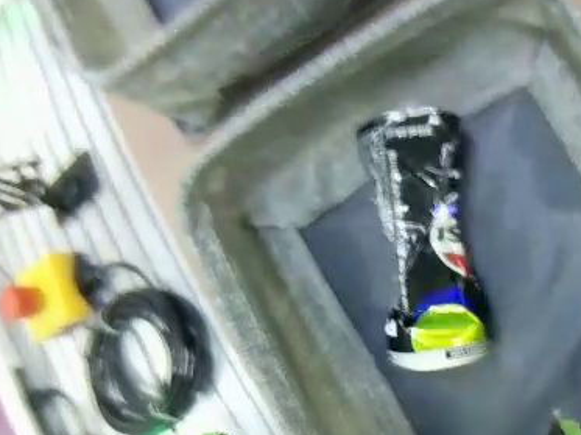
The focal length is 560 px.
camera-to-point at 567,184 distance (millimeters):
282
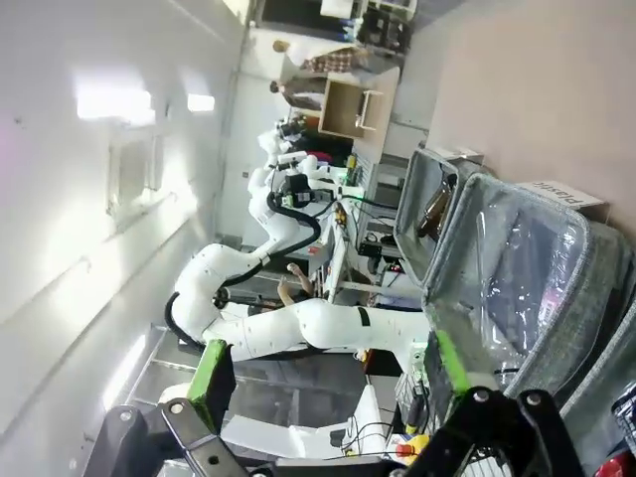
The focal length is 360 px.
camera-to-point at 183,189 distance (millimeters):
3732
